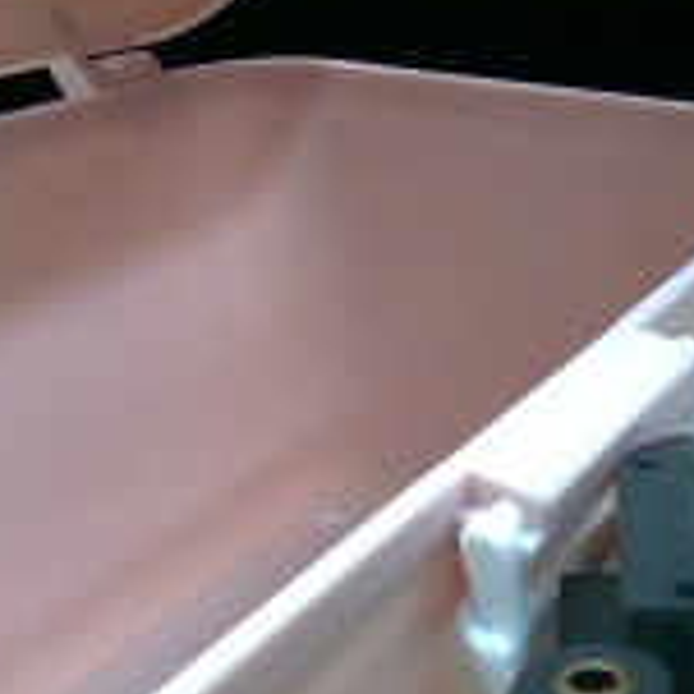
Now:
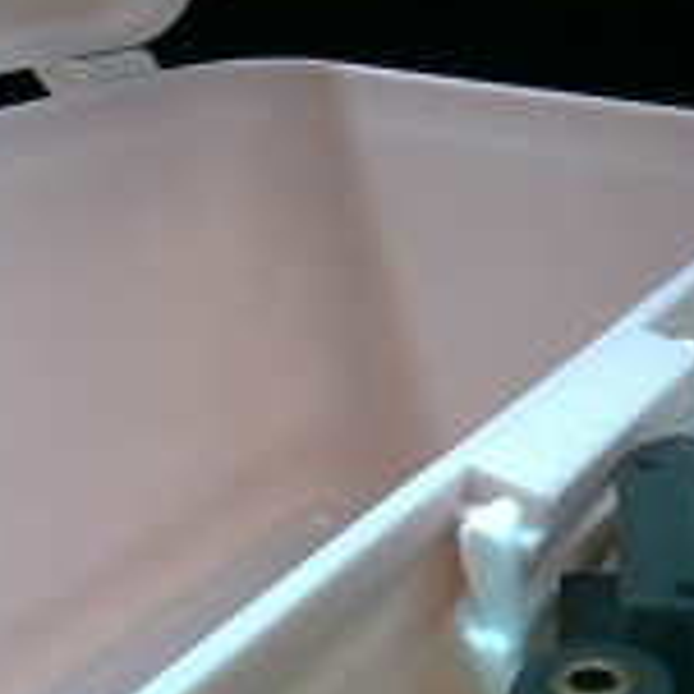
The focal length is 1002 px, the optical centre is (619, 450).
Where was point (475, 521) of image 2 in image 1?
[476, 525]
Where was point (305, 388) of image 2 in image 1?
[312, 387]
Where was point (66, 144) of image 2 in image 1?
[69, 149]
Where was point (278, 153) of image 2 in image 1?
[280, 153]
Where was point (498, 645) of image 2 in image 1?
[500, 647]
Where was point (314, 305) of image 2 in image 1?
[319, 304]
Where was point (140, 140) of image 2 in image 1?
[142, 142]
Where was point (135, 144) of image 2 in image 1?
[137, 147]
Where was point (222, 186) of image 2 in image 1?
[225, 187]
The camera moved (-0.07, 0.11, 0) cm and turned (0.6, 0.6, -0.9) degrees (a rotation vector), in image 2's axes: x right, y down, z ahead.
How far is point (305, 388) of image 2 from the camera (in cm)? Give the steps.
Same point in image 1: (312, 387)
Lens distortion: small
Corrected for the turn = (312, 387) rotated by (-0.6, -0.6, 0.9) degrees = (302, 392)
Disparity in y = 392 − 388 = 4 px, too small to triangulate
Depth ≈ 28.1 cm
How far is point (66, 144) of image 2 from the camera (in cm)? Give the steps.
Same point in image 1: (69, 149)
Lens distortion: small
Corrected for the turn = (69, 149) rotated by (-0.6, -0.6, 0.9) degrees = (62, 150)
Disparity in y = 150 − 144 = 6 px, too small to triangulate
Depth ≈ 20.9 cm
